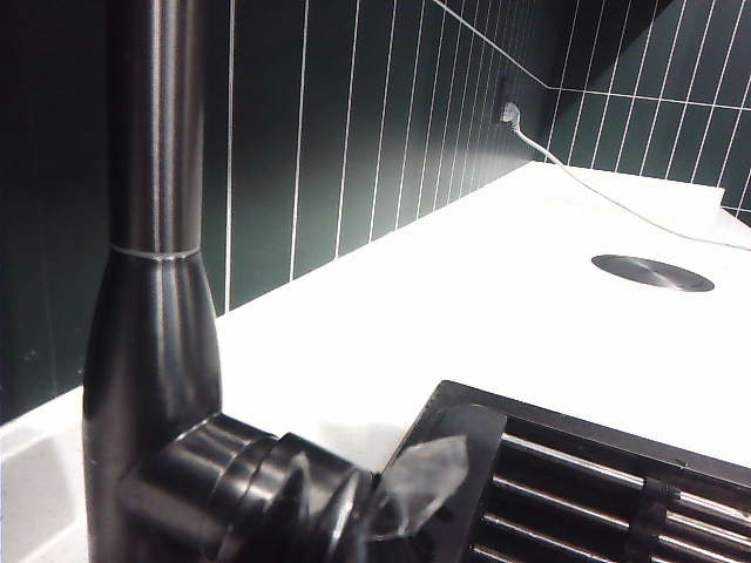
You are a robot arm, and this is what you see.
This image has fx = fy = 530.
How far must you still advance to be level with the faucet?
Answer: roughly 37 mm
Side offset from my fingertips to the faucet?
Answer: left: 45 mm
